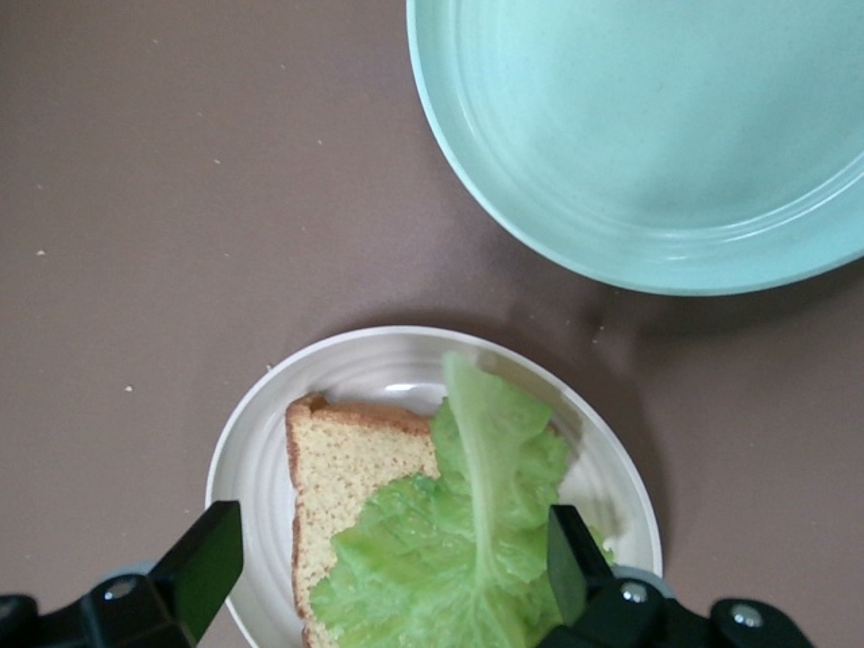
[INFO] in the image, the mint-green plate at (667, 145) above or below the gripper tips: above
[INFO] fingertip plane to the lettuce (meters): 0.04
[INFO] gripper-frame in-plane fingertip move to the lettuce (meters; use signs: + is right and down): (0.01, 0.03)
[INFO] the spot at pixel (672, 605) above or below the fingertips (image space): below
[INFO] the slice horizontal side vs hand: left
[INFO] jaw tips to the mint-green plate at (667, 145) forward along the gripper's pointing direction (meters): 0.04
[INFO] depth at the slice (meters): 0.22
